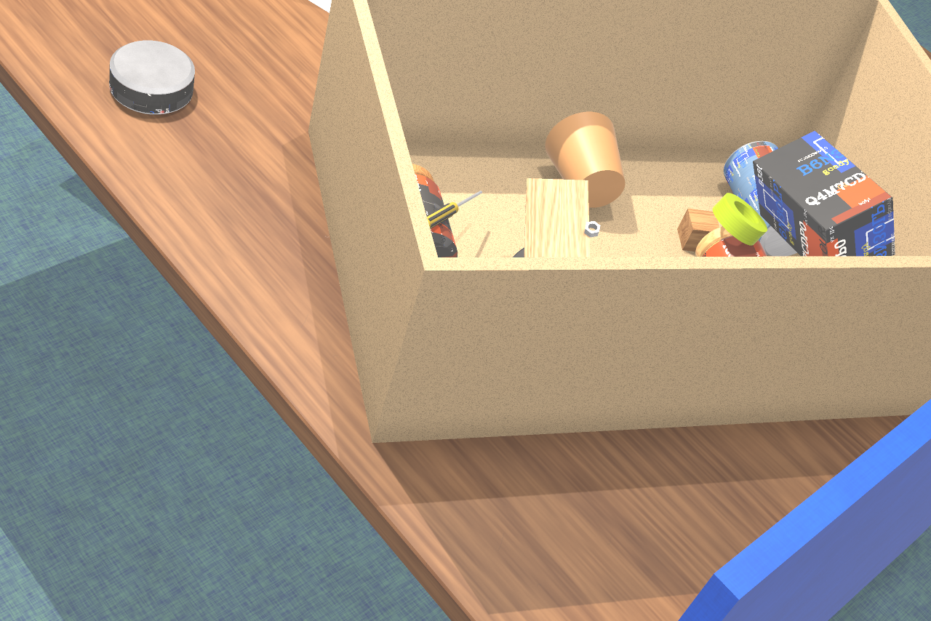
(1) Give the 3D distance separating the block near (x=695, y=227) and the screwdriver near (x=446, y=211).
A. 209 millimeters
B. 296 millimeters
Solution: B. 296 millimeters
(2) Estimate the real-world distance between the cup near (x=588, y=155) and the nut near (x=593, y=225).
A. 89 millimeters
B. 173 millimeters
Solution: B. 173 millimeters
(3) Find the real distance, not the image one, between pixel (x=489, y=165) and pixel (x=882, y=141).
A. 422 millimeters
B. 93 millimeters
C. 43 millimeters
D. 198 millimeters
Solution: A. 422 millimeters
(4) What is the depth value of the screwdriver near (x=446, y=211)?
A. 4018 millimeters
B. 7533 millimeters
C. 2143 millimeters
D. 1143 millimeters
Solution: D. 1143 millimeters
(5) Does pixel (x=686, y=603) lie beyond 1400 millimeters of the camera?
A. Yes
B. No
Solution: B. No
